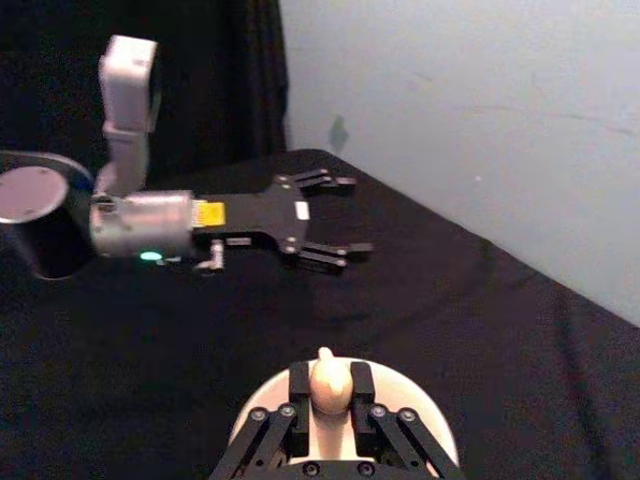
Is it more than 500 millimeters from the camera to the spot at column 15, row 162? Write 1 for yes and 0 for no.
0
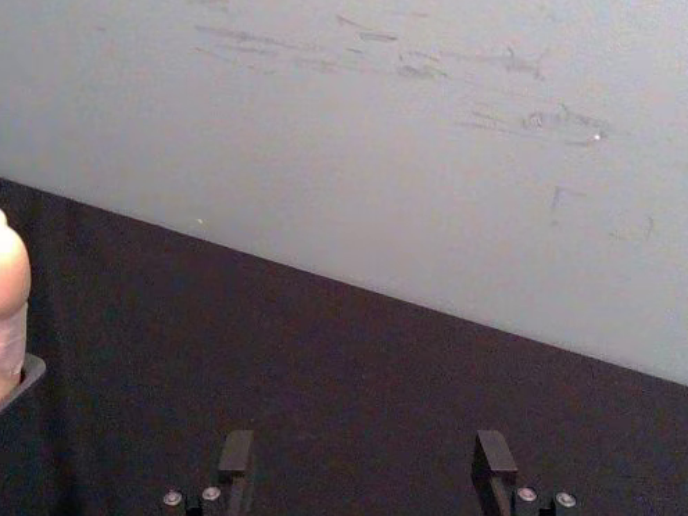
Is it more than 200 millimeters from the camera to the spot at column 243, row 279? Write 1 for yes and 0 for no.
1
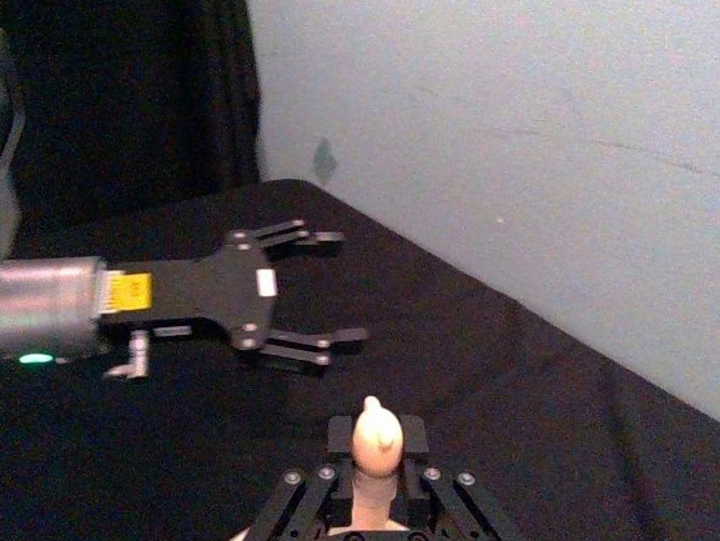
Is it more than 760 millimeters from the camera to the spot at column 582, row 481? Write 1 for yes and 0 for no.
0
